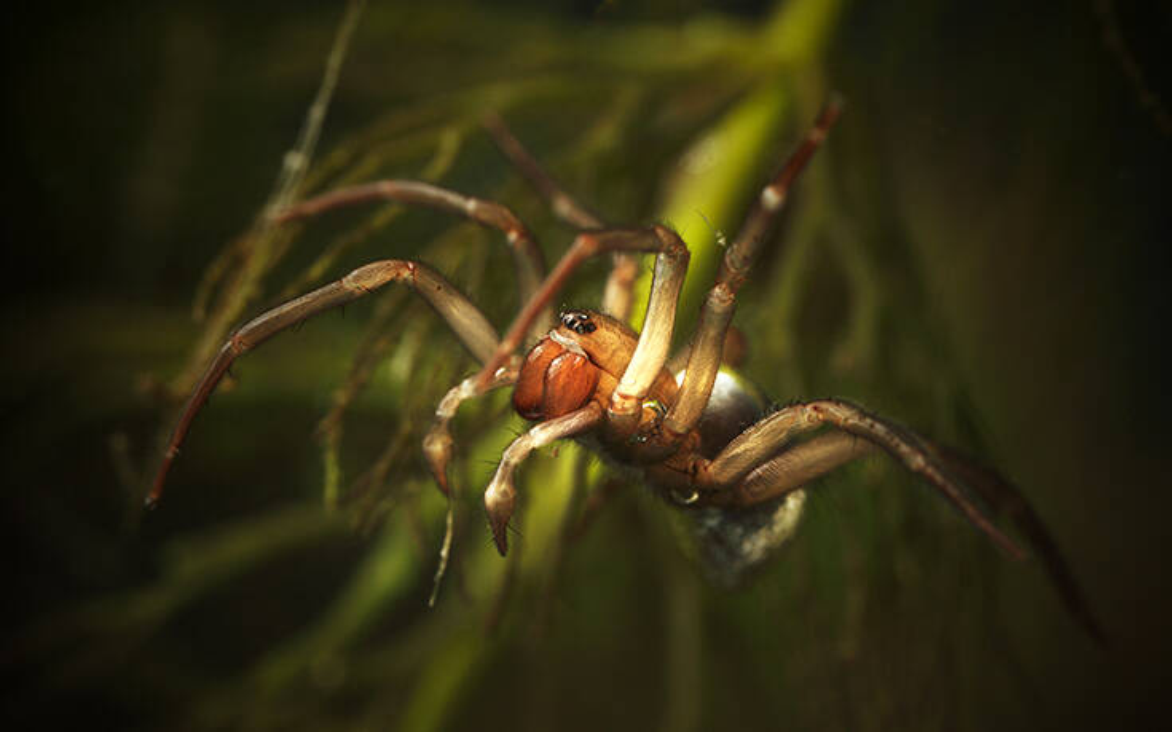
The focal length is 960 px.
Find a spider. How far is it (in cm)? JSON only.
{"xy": [638, 380], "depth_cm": 3.1}
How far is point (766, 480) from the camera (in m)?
0.032
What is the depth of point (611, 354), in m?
0.032
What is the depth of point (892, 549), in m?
0.041
